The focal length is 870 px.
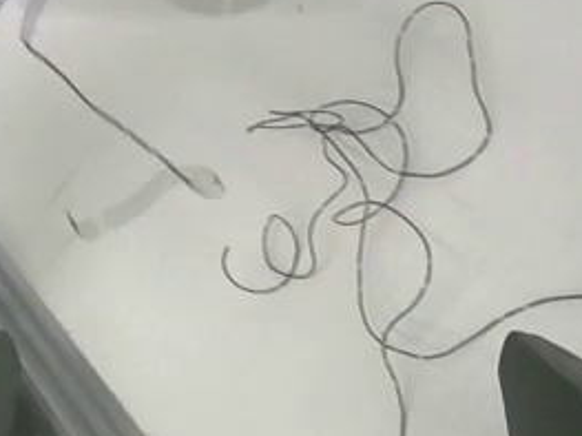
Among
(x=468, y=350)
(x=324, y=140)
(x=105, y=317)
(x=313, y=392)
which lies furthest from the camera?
(x=105, y=317)

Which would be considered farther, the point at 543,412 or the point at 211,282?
the point at 211,282

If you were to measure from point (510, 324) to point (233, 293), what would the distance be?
17.2cm

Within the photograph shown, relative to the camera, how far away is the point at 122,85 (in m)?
0.65

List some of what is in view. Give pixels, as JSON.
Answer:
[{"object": "cables", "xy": [368, 195]}]

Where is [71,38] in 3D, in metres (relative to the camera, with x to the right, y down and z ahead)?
(-0.177, -0.144, 0.697)

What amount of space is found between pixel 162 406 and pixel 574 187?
0.889 feet

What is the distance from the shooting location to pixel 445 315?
0.45 m

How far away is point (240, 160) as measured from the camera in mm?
561

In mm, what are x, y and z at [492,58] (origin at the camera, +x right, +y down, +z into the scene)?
(112, -89, 494)

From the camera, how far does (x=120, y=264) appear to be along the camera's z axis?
584mm

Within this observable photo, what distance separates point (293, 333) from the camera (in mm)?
496

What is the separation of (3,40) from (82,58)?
0.11m

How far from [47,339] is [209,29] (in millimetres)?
246

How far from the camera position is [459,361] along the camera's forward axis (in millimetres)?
441

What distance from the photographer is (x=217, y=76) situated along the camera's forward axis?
1.962 feet

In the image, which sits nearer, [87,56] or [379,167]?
[379,167]

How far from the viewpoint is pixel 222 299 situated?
1.739 feet
